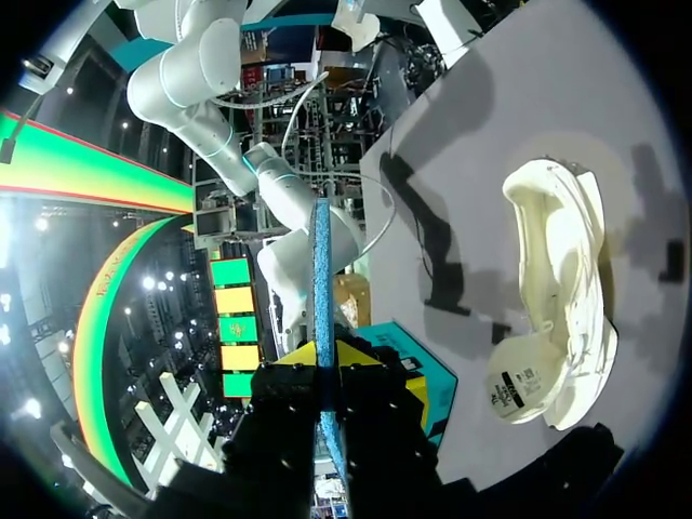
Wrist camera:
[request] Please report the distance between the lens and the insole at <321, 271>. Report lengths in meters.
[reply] 0.104
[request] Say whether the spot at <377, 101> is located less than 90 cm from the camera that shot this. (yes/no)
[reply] no
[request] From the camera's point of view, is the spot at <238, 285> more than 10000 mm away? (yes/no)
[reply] no
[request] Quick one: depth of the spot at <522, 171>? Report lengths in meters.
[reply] 0.129
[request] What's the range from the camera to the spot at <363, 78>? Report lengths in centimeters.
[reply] 233.8
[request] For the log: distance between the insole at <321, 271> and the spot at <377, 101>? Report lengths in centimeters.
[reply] 284.7
